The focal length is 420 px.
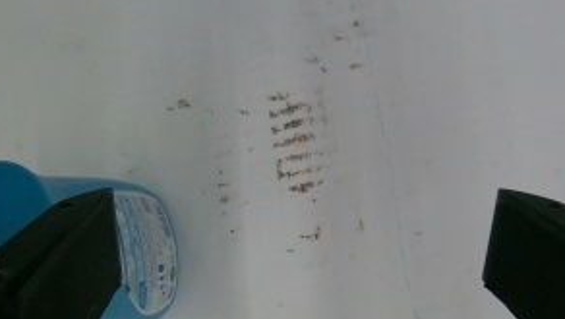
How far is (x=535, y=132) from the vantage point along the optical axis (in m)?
0.30

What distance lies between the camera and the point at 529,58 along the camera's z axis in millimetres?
309

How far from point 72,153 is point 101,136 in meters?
0.02

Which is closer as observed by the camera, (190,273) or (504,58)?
(190,273)

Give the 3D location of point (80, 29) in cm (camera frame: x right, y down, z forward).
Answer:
(-15.0, -9.6, 30.9)

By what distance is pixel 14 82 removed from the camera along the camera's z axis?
30.3 centimetres

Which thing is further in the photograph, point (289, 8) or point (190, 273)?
point (289, 8)

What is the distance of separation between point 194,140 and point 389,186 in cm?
14.0

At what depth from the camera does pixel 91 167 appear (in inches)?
11.56

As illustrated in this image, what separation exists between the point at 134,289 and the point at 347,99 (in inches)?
7.44

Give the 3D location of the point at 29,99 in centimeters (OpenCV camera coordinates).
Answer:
(-18.5, -4.4, 30.1)

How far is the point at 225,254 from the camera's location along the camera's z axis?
0.28 m

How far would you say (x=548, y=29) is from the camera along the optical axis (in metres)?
0.31

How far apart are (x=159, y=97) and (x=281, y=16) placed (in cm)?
10.6

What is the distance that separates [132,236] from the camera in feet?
0.69

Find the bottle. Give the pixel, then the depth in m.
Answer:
(12, 203), 0.127 m

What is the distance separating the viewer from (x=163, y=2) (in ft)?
1.03
